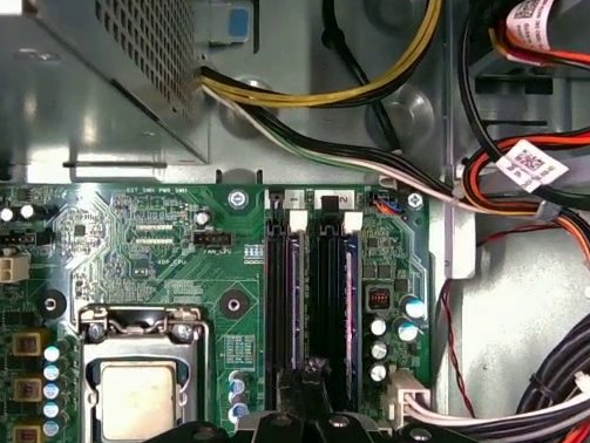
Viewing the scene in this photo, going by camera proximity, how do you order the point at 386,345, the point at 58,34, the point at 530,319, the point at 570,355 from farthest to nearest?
the point at 530,319 → the point at 386,345 → the point at 570,355 → the point at 58,34

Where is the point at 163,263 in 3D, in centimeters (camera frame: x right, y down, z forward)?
(-5.4, 1.7, 18.8)

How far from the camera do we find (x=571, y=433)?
5.71 inches

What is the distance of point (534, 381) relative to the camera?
0.155 m

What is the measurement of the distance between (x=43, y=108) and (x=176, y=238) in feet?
0.330

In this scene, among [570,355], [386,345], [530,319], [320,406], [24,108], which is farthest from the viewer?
[530,319]

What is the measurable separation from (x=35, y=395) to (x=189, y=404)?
0.061 metres

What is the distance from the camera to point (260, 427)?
4.08 inches

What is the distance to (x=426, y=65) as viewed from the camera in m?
0.201

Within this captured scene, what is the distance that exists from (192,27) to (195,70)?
0.014 meters

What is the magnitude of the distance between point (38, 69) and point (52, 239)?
0.447 ft

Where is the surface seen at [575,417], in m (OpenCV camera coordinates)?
(0.082, 0.058, 0.141)

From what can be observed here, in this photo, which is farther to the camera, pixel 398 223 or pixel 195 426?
pixel 398 223

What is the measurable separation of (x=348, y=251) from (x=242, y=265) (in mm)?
44

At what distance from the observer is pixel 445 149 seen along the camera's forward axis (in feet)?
0.661

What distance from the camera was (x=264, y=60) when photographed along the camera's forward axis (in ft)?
0.654

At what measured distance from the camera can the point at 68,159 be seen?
181mm

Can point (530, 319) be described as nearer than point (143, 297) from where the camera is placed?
No

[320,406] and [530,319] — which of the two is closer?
[320,406]

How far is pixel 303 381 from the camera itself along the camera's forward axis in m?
0.152

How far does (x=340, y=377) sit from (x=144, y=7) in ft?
0.453

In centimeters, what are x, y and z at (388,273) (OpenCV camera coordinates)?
(3.8, 2.1, 19.1)

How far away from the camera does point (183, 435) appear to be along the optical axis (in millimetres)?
100
